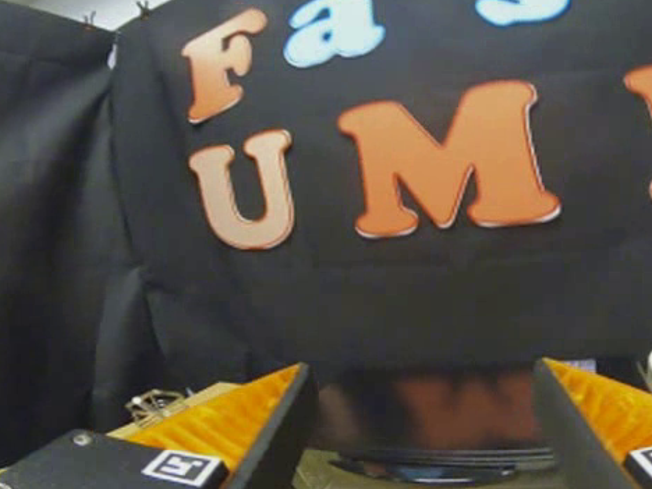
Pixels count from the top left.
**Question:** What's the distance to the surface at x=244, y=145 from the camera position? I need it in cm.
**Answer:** About 108.0 centimetres.

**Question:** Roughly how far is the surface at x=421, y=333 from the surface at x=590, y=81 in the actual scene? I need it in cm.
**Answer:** About 65.5 centimetres.

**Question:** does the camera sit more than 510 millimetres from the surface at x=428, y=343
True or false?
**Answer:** True.

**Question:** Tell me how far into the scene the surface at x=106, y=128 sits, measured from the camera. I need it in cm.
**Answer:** About 136.7 centimetres.

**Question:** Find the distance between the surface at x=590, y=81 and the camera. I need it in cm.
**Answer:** About 67.6 centimetres.

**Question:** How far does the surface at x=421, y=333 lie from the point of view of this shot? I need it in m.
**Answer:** About 0.896 metres.

